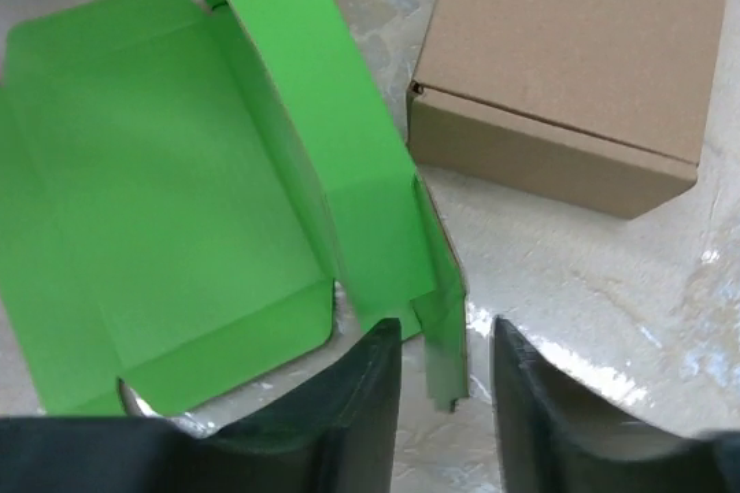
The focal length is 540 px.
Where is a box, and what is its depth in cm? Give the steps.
Pixel: (563, 76)
Endpoints: (427, 32), (711, 78)
Span in pixels = √((711 - 427)² + (78 - 32)²) = 288 px
Real span ≈ 9.0 cm
Depth = focal length × real span / span in pixels = 540 × 9.0 / 288 = 16.9 cm
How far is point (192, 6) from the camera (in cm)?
21.1
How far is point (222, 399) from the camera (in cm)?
18.7
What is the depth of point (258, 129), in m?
0.20
